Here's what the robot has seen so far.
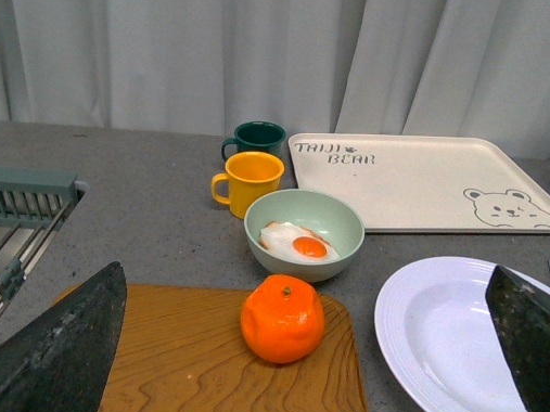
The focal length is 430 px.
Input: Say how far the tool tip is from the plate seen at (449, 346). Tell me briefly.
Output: Estimated at 37.7 centimeters.
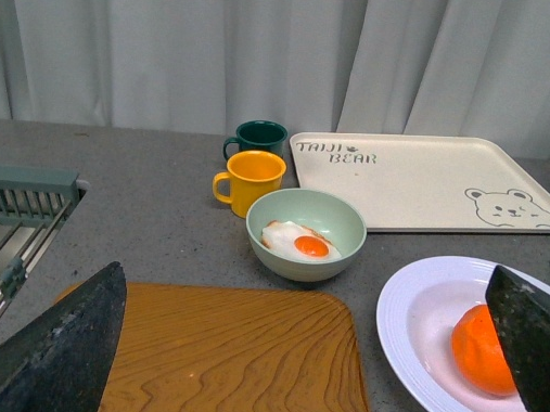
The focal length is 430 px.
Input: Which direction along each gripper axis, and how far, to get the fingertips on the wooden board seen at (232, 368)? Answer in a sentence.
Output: Move 3.6 centimeters to the left, 24.6 centimeters down and 17.1 centimeters forward.
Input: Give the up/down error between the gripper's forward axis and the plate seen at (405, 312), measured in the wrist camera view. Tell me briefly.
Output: 23.7 centimeters down in the wrist view.
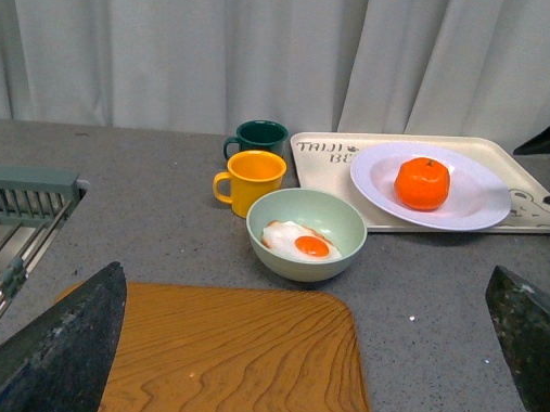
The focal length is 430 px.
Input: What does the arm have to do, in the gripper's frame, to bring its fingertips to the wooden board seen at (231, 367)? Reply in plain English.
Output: To get to the wooden board seen at (231, 367): 3.7 centimeters to the left, 24.4 centimeters down and 17.1 centimeters forward.
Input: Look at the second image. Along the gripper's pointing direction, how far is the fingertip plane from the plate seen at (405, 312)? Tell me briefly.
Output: The plate seen at (405, 312) is 22.7 centimeters ahead.
